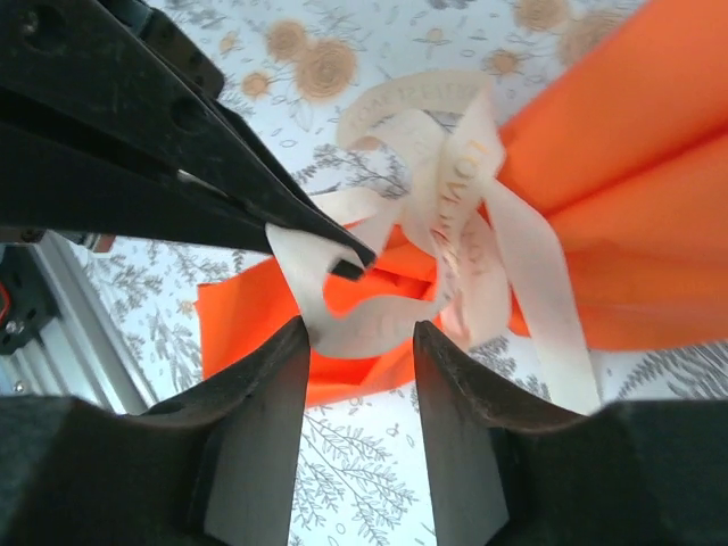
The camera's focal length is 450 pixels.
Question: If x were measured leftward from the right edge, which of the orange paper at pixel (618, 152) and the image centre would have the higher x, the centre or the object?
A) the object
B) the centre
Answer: B

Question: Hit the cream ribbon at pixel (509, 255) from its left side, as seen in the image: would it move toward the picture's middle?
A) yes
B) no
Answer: B

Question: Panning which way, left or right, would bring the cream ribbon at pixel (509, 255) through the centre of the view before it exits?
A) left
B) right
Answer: B

